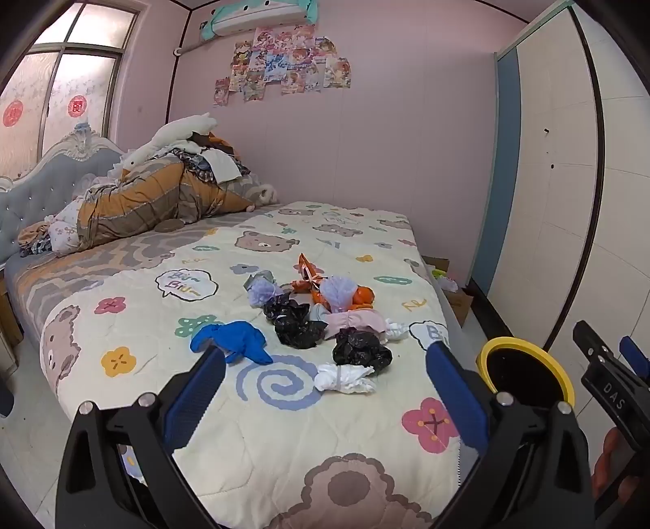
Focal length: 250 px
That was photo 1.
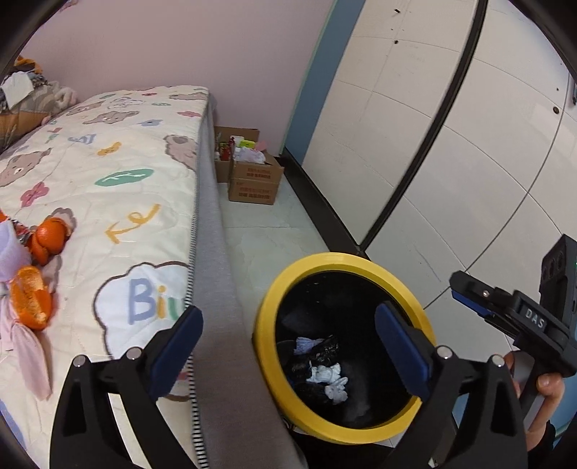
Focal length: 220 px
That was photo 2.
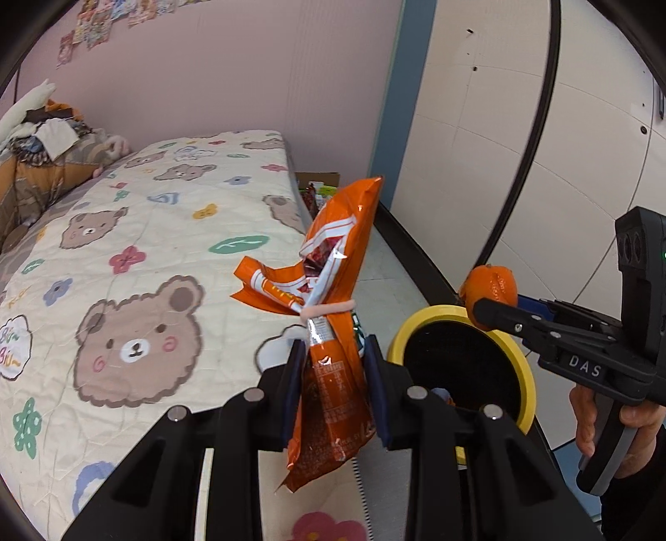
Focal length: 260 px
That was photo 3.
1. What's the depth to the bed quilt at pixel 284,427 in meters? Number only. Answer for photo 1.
0.237
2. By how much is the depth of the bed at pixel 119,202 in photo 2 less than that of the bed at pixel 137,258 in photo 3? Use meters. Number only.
0.133
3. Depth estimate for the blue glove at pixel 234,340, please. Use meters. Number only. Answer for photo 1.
0.340
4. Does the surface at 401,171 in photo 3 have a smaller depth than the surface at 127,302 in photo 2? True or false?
false
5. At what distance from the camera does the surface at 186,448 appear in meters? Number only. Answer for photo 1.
0.188
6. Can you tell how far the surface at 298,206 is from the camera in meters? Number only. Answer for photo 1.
1.731
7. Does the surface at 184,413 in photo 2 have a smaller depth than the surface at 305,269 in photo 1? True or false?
true
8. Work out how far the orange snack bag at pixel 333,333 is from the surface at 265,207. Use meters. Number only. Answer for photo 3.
0.483
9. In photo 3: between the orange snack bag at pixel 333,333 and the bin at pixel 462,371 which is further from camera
bin
